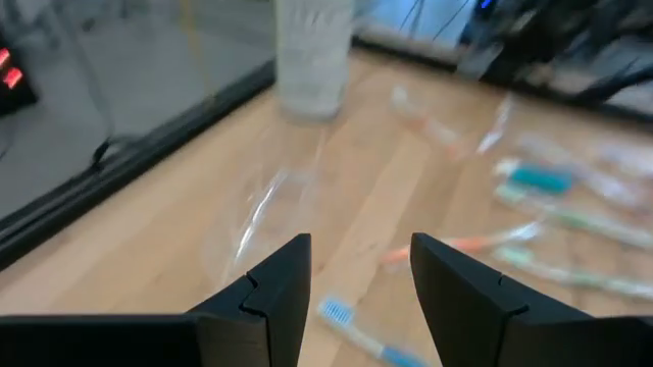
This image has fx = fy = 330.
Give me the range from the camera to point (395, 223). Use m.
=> 0.373
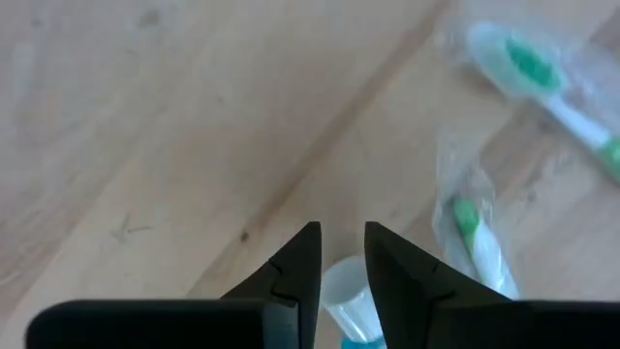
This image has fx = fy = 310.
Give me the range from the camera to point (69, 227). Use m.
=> 0.112
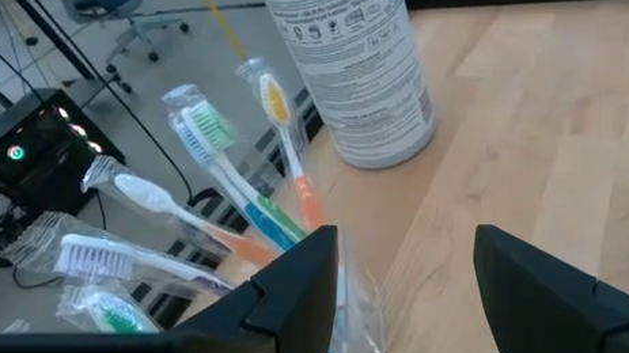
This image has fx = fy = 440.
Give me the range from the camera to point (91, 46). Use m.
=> 3.501
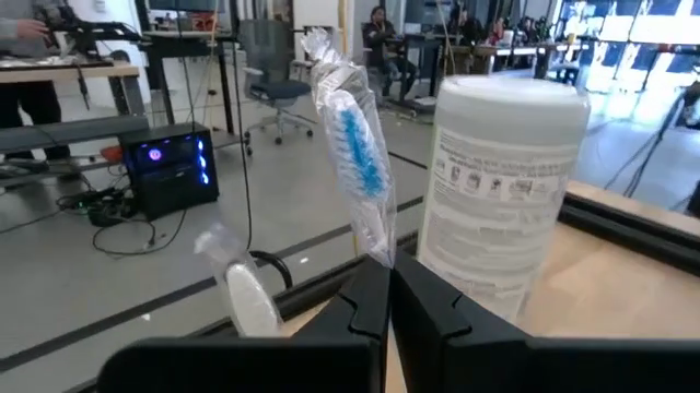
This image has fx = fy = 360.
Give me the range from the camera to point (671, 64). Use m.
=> 3.991
